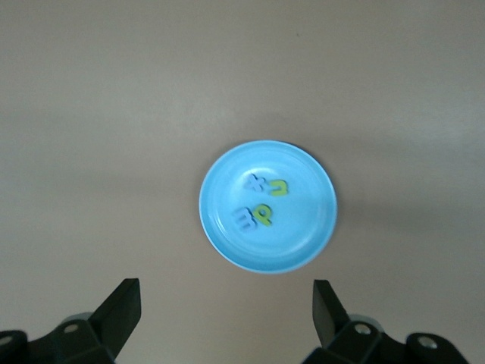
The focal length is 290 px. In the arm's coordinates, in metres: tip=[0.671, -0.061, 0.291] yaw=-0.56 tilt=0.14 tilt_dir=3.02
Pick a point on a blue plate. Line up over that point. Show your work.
Blue plate: at (268, 200)
Where the gripper would land: (261, 198)
Gap right in the picture ≈ 0.010 m
Gap up in the picture ≈ -0.003 m
Picture right, in the arm's axes = (cos(yaw), sin(yaw)) = (cos(-0.56), sin(-0.56)) = (0.847, -0.531)
Picture up, in the arm's axes = (-sin(yaw), cos(yaw)) = (0.531, 0.847)
Move = gap right × picture right + gap up × picture up = 0.010 × (0.847, -0.531) + (-0.003) × (0.531, 0.847) = (0.007, -0.008) m
Target = tip + move = (0.671, -0.061) + (0.007, -0.008) = (0.678, -0.069) m
Distance to move = √(0.007² + (-0.008)²) = 0.011 m
Already lined up (within 0.02 m)? 0.011 < 0.02, so yes
